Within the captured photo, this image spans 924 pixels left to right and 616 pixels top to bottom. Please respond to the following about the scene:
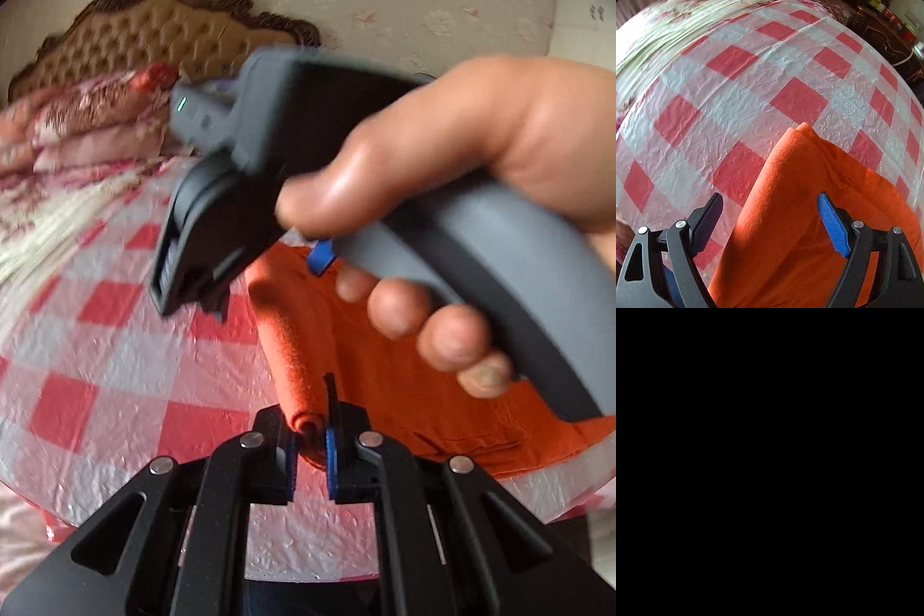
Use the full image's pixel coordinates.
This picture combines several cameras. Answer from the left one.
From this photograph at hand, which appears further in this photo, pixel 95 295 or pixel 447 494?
pixel 95 295

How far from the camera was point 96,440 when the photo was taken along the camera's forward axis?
0.14 metres

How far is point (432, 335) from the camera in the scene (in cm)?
7.2

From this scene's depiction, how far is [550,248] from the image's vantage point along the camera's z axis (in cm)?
4.5

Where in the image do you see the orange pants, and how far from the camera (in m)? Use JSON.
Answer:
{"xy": [399, 375], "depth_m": 0.222}

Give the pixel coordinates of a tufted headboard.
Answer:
(162, 43)

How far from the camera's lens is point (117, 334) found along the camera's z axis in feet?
0.68

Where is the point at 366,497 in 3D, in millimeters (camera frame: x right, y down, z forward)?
(16, 52, 67)

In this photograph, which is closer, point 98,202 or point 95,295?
point 95,295

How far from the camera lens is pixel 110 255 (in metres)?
0.28

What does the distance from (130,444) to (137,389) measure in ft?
0.14

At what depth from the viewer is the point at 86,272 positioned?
0.25m

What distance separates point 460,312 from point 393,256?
2.7 centimetres

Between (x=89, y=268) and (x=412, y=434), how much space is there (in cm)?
35.0

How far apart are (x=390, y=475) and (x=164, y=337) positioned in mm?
207

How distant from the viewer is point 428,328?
74 millimetres

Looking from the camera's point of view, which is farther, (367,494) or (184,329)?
(184,329)

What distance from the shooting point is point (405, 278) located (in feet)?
0.27

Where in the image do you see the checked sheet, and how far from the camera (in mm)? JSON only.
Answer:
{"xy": [125, 360], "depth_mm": 194}

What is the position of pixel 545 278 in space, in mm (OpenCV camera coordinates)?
(51, -7, 48)
